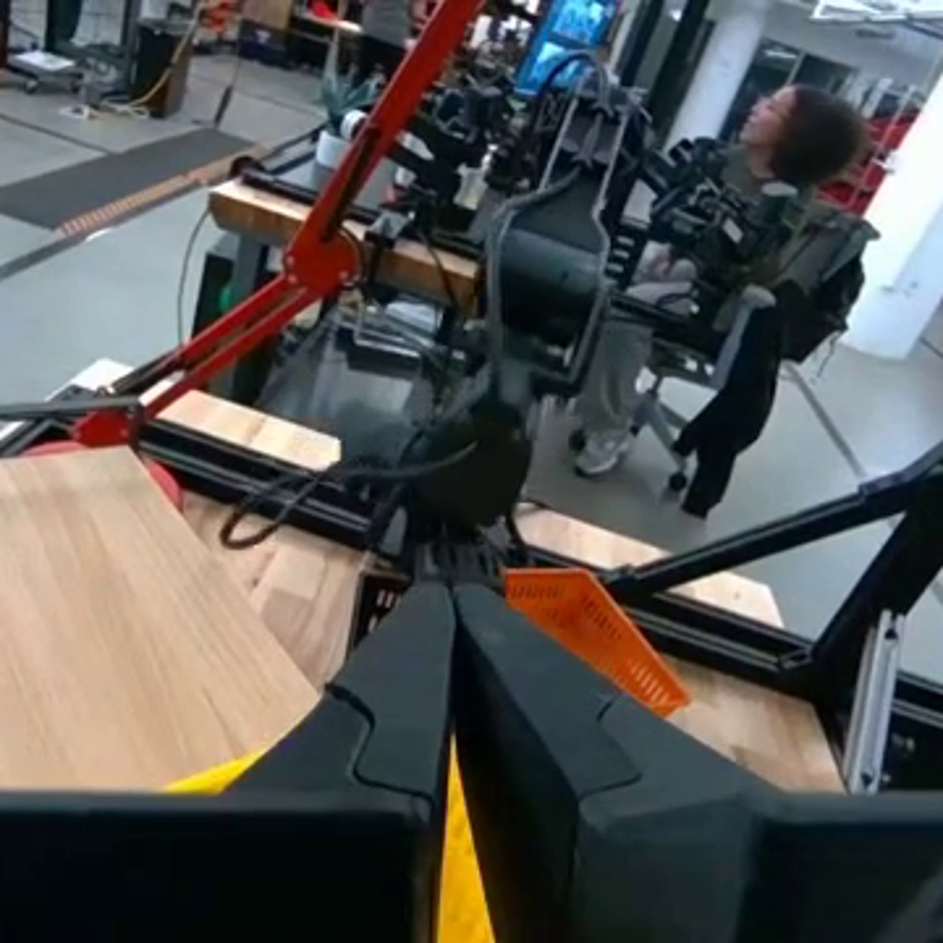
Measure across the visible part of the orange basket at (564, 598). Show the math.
Actual size ≈ 16.3 cm
Opposite edges: (524, 569), (687, 696)
Size in the image = √((687 − 524)² + (696 − 569)²) = 207 px
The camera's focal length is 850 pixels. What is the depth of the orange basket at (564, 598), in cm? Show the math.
Distance from the camera = focal length × actual size ÷ size in the image = 850 × 16.3 ÷ 207 = 66.9 cm
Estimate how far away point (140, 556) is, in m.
0.44
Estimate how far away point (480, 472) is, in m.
0.56
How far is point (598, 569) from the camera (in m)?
0.81
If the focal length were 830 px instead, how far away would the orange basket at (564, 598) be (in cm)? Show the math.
Distance from the camera = focal length × actual size ÷ size in the image = 830 × 16.3 ÷ 207 = 65.4 cm
